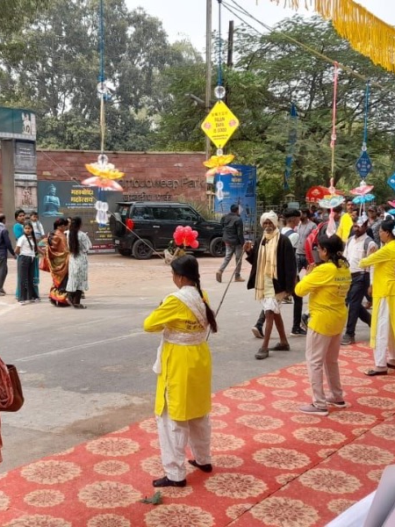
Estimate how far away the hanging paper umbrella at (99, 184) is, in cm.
532.6
